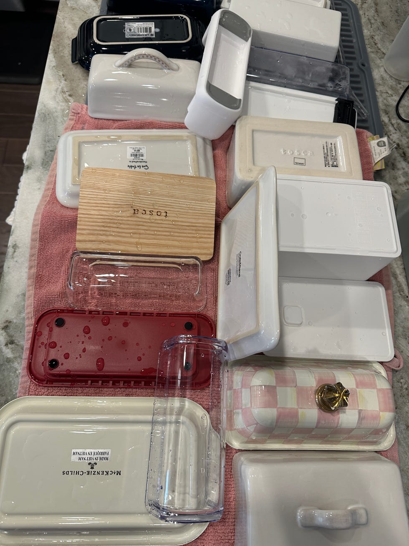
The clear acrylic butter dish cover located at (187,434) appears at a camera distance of 52.6 centimeters.
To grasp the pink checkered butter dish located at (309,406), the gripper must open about 8.9 centimeters.
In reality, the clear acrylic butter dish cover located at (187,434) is 7.2 centimeters wide.
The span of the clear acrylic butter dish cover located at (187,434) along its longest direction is 18.8 centimeters.
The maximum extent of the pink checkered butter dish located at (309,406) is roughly 16.7 centimeters.
